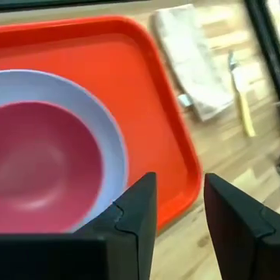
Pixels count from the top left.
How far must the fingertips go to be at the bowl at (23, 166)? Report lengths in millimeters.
275
